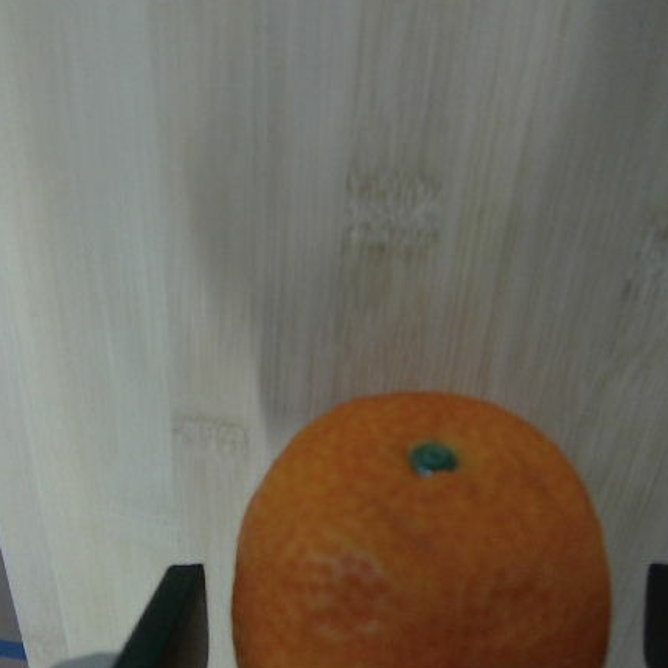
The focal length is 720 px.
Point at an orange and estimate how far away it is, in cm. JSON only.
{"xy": [424, 570], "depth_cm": 11.0}
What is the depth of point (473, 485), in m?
0.119
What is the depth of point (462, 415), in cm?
13.6
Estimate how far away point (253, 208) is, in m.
0.141
